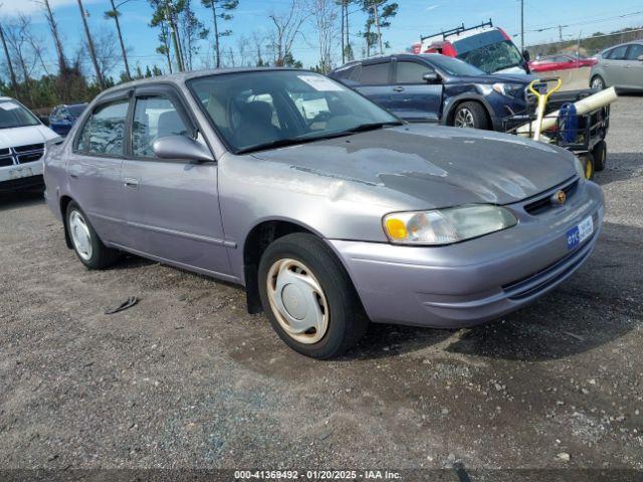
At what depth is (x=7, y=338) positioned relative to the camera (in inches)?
145

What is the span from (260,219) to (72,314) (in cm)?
192

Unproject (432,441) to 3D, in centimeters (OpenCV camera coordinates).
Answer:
(45, 82, 225)

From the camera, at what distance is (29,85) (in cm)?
3434

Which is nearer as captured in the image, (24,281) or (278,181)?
(278,181)

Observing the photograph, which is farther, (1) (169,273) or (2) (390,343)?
(1) (169,273)

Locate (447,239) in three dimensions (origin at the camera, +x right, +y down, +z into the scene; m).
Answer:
(0.55, -0.01, 2.41)

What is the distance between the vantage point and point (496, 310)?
2486 mm

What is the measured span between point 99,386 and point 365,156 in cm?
189

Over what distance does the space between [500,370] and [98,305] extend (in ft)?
9.63

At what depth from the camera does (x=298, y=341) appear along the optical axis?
300cm

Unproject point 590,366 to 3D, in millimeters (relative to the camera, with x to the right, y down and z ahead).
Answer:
(1299, 605, 2670)

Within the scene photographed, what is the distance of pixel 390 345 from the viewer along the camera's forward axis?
3.06 metres

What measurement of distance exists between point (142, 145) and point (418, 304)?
8.01 ft

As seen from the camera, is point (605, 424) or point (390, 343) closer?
point (605, 424)

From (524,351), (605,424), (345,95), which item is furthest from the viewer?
(345,95)

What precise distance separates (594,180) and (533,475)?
5.37 m

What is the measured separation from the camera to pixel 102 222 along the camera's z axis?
4.46 meters

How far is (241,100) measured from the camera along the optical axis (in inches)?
140

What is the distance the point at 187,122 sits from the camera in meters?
3.48

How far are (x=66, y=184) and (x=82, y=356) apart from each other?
2.13 meters

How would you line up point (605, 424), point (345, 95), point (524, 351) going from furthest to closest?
point (345, 95) → point (524, 351) → point (605, 424)

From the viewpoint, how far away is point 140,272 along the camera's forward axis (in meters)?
4.82
